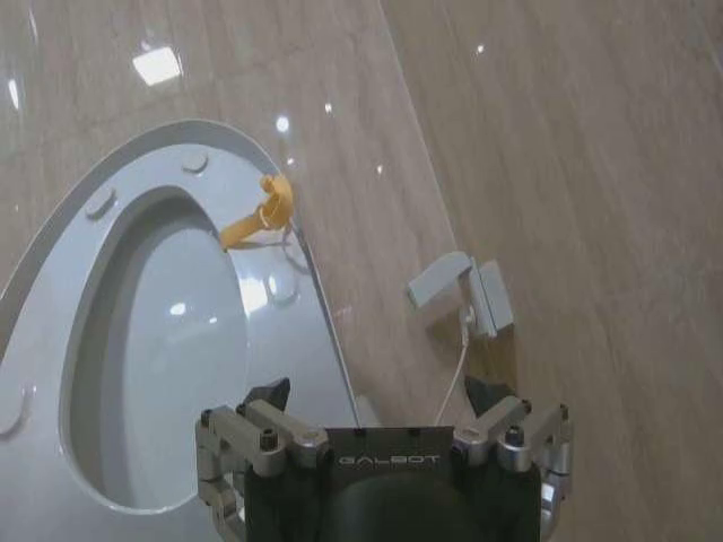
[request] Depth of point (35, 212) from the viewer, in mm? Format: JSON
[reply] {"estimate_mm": 778}
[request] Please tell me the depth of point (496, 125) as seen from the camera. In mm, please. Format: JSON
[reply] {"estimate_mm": 523}
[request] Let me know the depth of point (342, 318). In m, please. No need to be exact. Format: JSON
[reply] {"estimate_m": 0.77}
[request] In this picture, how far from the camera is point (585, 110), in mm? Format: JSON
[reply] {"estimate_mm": 359}
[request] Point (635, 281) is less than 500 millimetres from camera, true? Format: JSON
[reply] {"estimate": true}
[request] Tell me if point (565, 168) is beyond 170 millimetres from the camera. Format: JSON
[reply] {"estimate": true}
